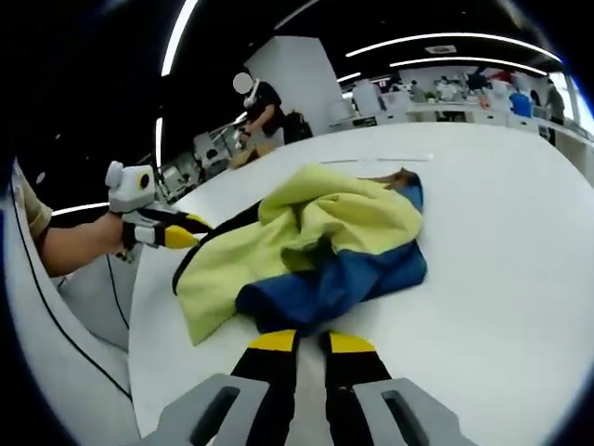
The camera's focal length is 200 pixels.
**The spot at (240, 274) — depth?**
6.4 inches, roughly.

**What's the distance from my viewpoint to the spot at (218, 302)?**
Somewhere near 6.1 inches.

**does the camera sit more than 8.5 inches from the spot at (306, 305)**
no

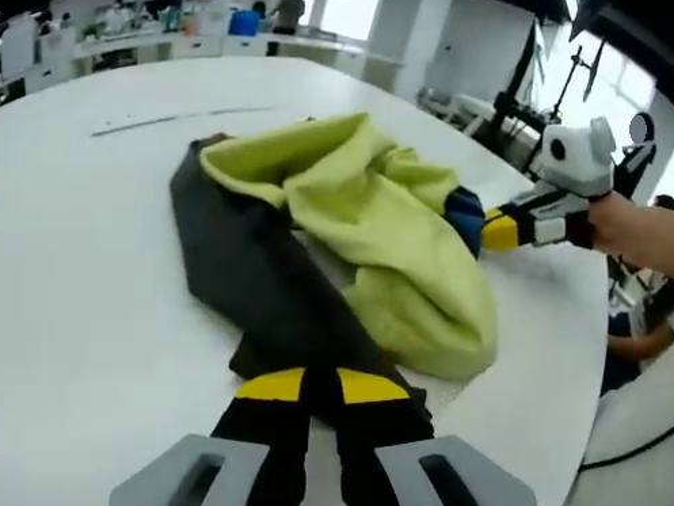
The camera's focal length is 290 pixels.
**The spot at (223, 46) — depth?**
66.1 inches, roughly.

**What's the distance from my viewpoint to the spot at (159, 244)?**
Somewhere near 6.7 inches.

**does the camera sit more than 7.2 inches from the spot at (399, 395)**
no

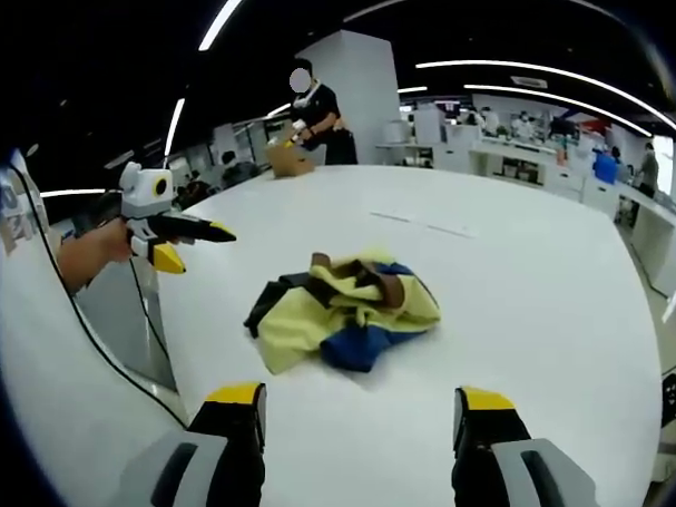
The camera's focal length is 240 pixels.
**The spot at (452, 200) — depth?**
25.2 inches, roughly.

**What's the distance from my viewpoint to the spot at (196, 426)?**
Somewhere near 2.3 inches.

**does the camera sit more than 5 inches from the spot at (335, 389)**
yes

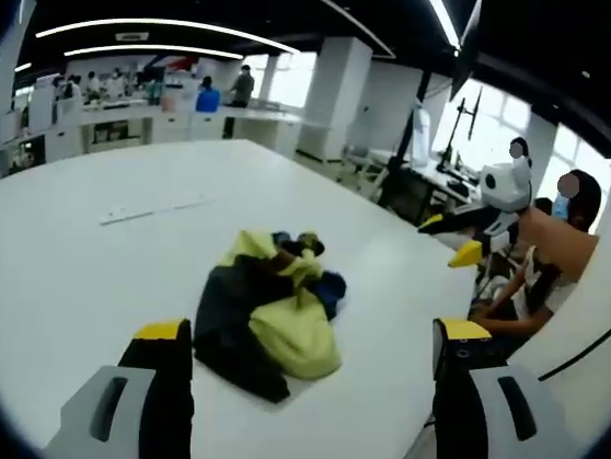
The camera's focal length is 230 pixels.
**The spot at (211, 115) — depth?**
82.7 inches, roughly.

**What's the distance from my viewpoint to the spot at (228, 38)?**
Somewhere near 161.1 inches.

**does the camera sit more than 8.5 inches from the spot at (457, 324)**
no

